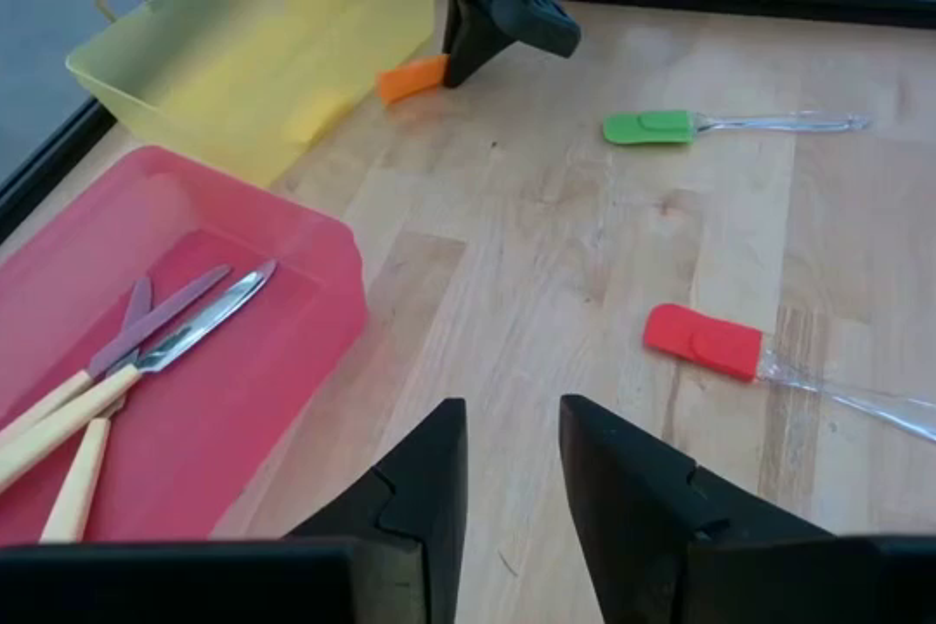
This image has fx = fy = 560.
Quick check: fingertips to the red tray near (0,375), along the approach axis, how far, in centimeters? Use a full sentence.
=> The axial distance from the jaws to the red tray near (0,375) is 20.6 cm.
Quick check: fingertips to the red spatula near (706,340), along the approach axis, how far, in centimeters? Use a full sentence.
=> The axial distance from the jaws to the red spatula near (706,340) is 18.7 cm.
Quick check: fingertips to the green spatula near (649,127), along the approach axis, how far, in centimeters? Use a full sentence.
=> The axial distance from the jaws to the green spatula near (649,127) is 32.1 cm.
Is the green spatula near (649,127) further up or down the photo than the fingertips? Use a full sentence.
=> In the photo, the green spatula near (649,127) appears further up.
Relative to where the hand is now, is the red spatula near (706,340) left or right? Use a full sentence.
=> In the photo, the red spatula near (706,340) is found to the right of the gripper.
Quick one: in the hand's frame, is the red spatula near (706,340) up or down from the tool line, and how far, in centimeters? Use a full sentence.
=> The gripper's vertical error to the red spatula near (706,340), expressed in its own frame, is 6.1 cm down.
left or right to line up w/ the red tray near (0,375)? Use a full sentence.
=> Horizontally, the red tray near (0,375) is offset from the gripper to the left.
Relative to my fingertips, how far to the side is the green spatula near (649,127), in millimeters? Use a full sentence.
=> I need to move sideways to line up with the green spatula near (649,127), and the move is 125 mm right.
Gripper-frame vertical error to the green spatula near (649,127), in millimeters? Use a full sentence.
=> For the arm to point straight at the green spatula near (649,127), its up/down shift in the gripper's frame is 47 mm up.
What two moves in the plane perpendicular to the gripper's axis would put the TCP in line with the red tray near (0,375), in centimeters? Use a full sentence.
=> To line the gripper up with the red tray near (0,375) in its own frame, it should move 28.6 cm left and 9.2 cm down.
